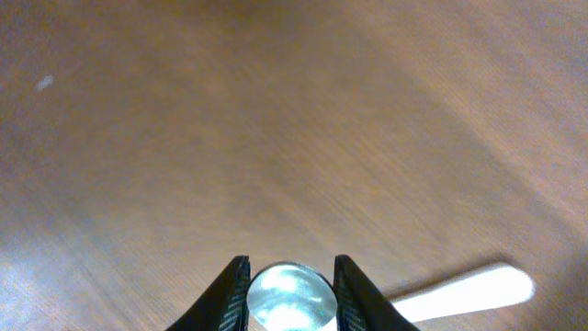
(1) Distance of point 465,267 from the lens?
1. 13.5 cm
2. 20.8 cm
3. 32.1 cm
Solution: 2.
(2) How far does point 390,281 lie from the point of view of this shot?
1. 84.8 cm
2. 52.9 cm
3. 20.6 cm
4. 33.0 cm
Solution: 3.
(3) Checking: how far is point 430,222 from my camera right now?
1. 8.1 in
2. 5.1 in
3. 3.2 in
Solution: 1.
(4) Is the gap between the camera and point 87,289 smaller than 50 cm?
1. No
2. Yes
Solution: 2.
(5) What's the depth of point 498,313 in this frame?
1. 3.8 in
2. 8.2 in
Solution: 2.
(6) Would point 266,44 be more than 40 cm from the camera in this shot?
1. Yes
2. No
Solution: 2.
